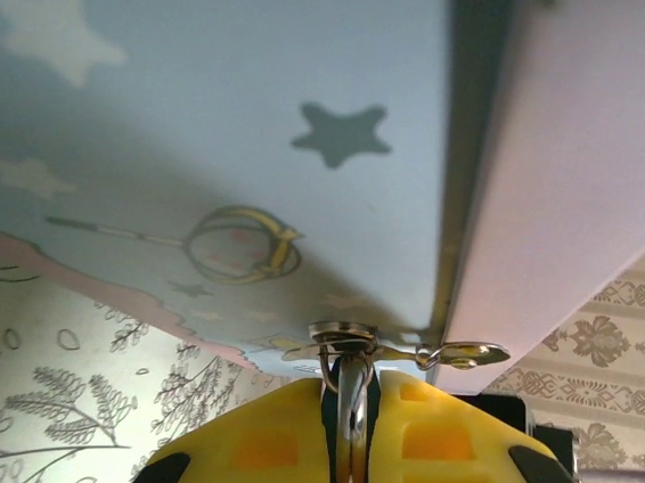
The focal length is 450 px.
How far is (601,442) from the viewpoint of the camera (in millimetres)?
559

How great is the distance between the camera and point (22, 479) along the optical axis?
3.50 inches

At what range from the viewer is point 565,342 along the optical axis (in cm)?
59.6

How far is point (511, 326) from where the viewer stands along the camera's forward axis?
7.1cm

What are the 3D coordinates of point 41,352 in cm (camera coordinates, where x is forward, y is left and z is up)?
(8.9, 5.5, -2.2)

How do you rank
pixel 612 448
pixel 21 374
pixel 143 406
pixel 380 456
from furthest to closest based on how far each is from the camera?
pixel 612 448
pixel 143 406
pixel 21 374
pixel 380 456

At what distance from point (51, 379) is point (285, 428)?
54mm

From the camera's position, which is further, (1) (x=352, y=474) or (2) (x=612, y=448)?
(2) (x=612, y=448)

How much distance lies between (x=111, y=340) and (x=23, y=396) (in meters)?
0.023

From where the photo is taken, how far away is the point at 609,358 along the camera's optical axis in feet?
1.899

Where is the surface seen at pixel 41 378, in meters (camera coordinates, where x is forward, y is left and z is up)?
(0.090, 0.056, -0.027)

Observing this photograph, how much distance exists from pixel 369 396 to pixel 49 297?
0.066 meters

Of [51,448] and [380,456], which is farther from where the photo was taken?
[51,448]

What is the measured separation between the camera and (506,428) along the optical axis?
68mm

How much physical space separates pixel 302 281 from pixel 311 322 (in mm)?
17

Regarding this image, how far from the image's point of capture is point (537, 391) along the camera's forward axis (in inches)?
23.23

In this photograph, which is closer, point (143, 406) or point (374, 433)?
point (374, 433)

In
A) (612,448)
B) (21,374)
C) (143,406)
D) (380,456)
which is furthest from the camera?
(612,448)

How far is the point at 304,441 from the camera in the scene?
6.7 cm

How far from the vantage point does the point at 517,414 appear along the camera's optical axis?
8.34 inches

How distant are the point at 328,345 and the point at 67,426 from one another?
6.3 cm

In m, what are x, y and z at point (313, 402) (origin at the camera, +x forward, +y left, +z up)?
(0.079, 0.001, -0.029)

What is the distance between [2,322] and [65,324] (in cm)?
1.4
